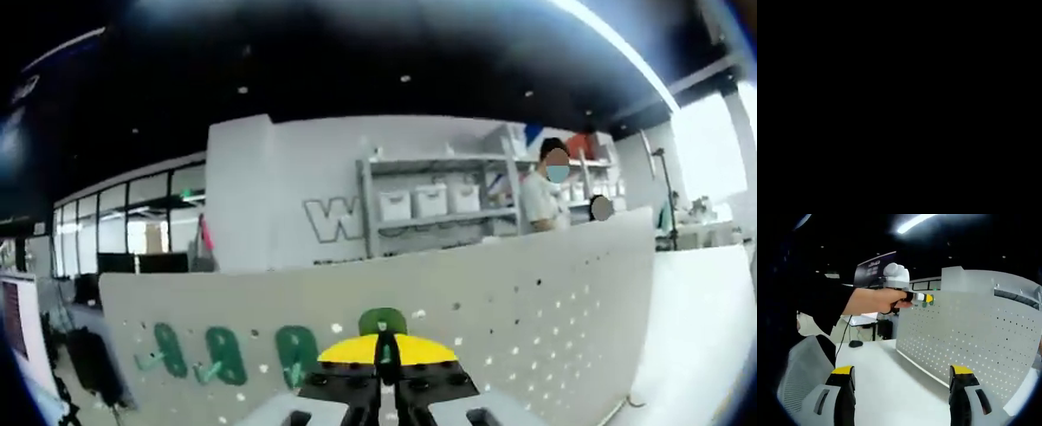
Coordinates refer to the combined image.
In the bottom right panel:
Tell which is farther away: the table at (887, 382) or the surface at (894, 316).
surface at (894, 316)

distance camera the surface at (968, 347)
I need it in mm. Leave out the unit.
245

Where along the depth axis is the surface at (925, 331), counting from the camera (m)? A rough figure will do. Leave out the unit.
0.40

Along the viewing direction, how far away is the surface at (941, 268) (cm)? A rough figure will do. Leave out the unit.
263

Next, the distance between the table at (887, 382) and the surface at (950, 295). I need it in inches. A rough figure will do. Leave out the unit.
16

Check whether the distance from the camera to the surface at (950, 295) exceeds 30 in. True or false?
False

